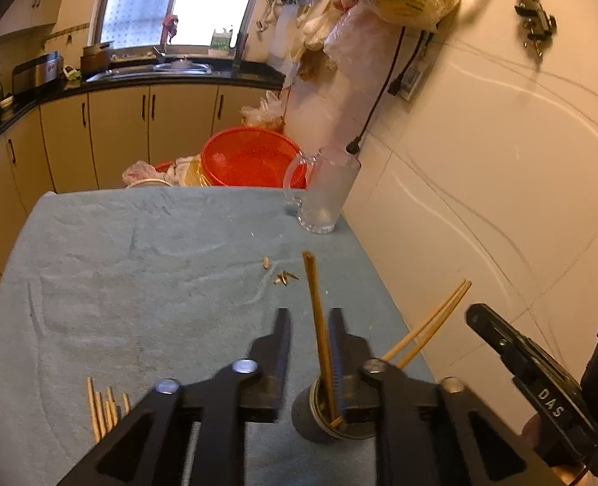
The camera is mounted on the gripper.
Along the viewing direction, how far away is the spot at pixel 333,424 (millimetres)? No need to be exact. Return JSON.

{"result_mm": 176}

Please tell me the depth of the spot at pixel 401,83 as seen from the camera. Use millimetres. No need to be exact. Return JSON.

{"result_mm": 479}

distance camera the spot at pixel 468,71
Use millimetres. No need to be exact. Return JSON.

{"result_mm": 327}

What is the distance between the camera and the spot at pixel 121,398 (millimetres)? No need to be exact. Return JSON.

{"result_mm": 199}

